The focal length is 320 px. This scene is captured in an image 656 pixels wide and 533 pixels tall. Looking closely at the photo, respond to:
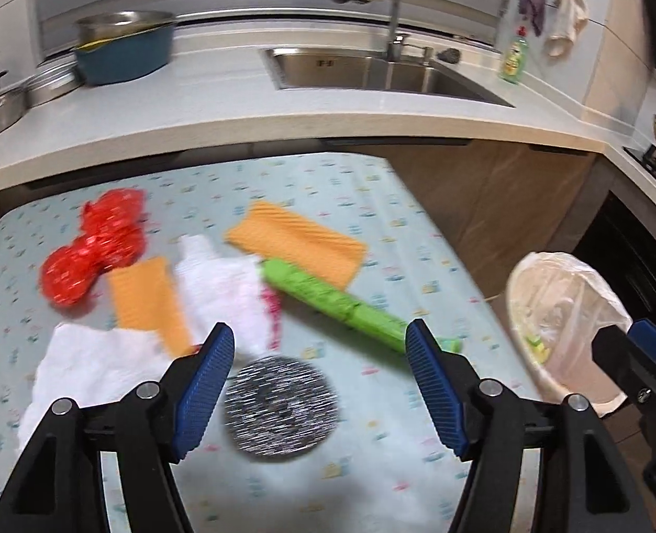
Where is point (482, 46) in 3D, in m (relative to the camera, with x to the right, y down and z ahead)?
(0.620, -0.839, 0.937)

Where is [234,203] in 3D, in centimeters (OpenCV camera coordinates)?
(-11.3, -7.5, 37.4)

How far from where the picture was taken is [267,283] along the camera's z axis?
0.258 meters

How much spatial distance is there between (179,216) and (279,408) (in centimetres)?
26.7

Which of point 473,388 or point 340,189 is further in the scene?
point 340,189

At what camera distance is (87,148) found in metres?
0.345

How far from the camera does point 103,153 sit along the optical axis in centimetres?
36.1

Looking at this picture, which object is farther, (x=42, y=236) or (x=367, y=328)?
(x=42, y=236)

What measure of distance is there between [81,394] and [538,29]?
56.94 inches

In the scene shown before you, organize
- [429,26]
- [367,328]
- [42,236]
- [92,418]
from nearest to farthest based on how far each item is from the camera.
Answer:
1. [92,418]
2. [367,328]
3. [42,236]
4. [429,26]

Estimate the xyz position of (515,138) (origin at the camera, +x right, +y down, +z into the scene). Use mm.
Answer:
(396, -258, 553)

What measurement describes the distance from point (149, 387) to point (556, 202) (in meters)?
1.086

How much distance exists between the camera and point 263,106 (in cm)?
43.1

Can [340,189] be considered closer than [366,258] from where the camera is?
No

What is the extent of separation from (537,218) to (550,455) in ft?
3.268

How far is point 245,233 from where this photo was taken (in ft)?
1.065

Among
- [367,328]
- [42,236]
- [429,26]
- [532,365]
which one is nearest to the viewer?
[367,328]

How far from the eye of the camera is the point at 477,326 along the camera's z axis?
282 millimetres

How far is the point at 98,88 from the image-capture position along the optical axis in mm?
511

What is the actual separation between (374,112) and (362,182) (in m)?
0.125

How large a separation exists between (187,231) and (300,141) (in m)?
0.226

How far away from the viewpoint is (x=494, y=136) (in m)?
0.536

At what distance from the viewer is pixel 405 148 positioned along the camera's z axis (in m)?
0.525
